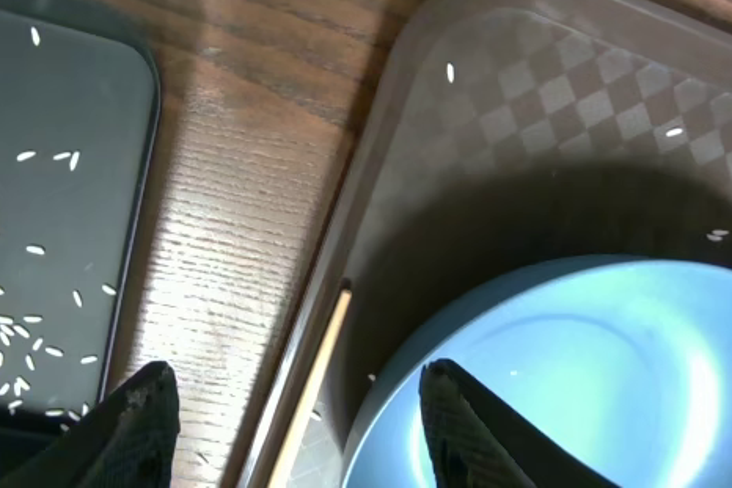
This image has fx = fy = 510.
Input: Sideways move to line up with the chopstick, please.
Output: Right 0.7 cm.
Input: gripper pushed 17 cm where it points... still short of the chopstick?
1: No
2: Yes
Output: 1
